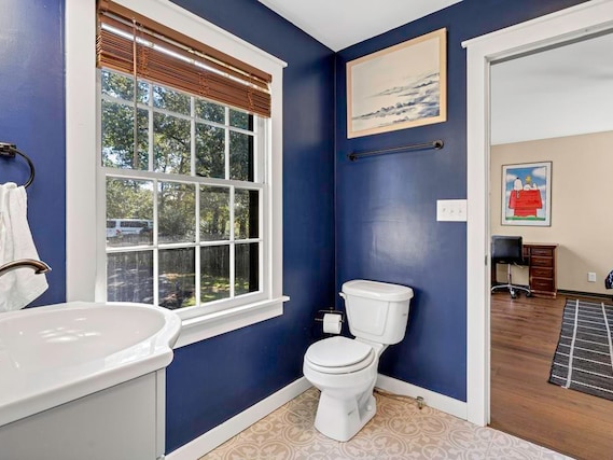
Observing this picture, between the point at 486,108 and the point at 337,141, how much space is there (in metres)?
0.99

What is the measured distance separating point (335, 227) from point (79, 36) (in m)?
1.75

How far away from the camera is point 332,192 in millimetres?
2445

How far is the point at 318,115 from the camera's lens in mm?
2315

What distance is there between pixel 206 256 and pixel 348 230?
1.06 metres

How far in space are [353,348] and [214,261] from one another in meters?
0.88

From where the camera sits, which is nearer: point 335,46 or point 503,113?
point 335,46

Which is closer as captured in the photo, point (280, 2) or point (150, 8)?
point (150, 8)

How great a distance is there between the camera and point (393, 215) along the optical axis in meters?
2.17

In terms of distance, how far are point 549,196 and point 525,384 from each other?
12.2ft

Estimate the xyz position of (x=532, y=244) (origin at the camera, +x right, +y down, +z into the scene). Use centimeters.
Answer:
(336, 21, 482)

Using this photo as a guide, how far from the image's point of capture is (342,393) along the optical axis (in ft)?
5.46

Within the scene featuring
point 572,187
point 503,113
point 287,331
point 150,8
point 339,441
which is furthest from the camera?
point 572,187

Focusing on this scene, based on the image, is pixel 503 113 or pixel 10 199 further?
pixel 503 113

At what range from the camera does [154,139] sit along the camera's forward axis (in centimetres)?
154

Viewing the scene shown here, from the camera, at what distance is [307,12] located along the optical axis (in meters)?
1.96

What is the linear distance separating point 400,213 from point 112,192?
1590 mm

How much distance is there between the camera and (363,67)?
226 centimetres

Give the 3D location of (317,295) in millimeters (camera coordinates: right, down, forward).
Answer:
(78, 460, 2331)

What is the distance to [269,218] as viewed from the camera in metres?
1.99

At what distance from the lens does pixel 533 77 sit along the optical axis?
292 cm

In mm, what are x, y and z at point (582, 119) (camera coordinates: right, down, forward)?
(3445, -1385, 4024)

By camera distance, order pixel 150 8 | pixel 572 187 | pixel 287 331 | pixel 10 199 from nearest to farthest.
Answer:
pixel 10 199
pixel 150 8
pixel 287 331
pixel 572 187
